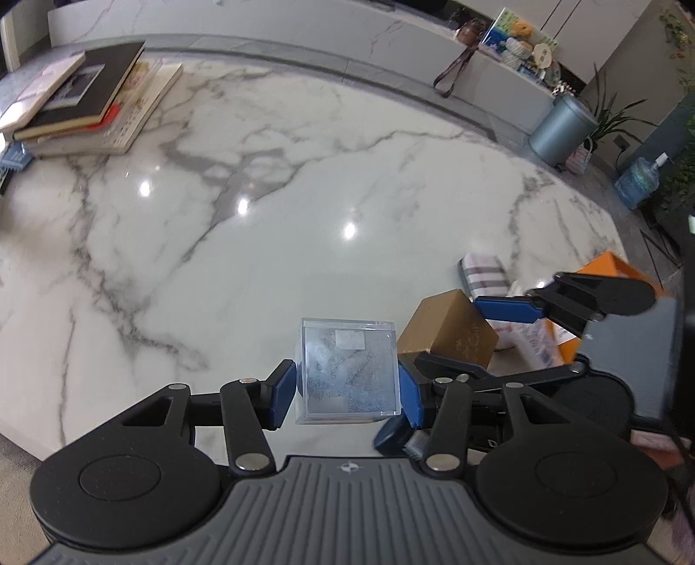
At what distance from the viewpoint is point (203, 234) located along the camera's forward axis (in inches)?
10.54

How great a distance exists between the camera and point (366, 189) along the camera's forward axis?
346 mm

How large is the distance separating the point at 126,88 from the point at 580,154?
6.719ft

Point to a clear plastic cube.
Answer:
(348, 370)

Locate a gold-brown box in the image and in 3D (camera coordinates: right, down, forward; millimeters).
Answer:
(448,330), at (66, 27, 209)

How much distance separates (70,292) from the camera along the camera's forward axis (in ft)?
0.677

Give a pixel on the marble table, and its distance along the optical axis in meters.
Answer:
(261, 244), 0.280 meters

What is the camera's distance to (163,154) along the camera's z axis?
11.56 inches

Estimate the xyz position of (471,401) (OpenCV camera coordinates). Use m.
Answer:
(0.037, 0.033, 0.089)

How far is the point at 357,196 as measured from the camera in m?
0.338

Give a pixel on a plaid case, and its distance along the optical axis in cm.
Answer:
[482, 274], 31.2 cm

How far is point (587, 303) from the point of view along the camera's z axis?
0.530 feet

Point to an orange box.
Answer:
(608, 270)

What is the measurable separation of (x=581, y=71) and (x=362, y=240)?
2.084m

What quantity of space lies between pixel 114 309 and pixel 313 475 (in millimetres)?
246

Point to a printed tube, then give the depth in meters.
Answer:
(534, 335), 0.279 meters

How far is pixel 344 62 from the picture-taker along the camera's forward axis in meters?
1.277

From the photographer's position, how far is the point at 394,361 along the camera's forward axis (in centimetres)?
14.6

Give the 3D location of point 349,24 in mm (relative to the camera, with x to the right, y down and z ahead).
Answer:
(5, -1237, 1133)

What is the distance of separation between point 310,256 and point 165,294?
131 mm

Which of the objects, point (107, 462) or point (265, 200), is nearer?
point (107, 462)

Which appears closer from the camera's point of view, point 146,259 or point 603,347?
point 603,347

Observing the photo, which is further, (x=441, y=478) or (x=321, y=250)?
(x=321, y=250)
